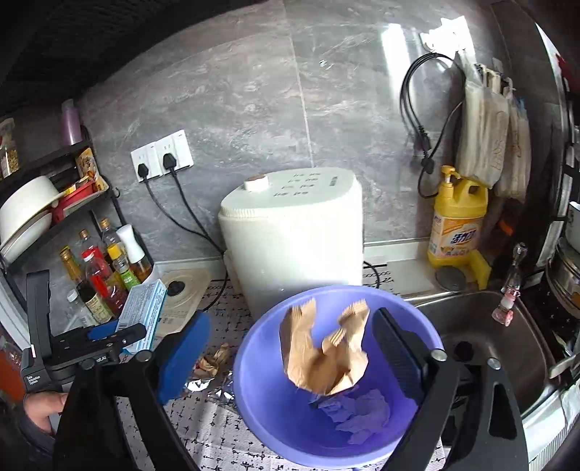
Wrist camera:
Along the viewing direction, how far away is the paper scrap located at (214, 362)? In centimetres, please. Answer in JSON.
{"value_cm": 33.1}

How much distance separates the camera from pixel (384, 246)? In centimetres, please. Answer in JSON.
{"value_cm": 50.4}

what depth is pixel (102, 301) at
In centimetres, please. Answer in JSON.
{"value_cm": 43.9}

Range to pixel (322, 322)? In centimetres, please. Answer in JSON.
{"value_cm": 26.1}

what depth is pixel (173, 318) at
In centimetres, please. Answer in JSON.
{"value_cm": 43.0}

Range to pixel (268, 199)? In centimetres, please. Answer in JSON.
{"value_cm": 27.4}

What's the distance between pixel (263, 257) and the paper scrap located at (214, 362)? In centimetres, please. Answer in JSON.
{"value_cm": 21.4}

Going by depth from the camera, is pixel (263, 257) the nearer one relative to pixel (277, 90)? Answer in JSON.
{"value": true}

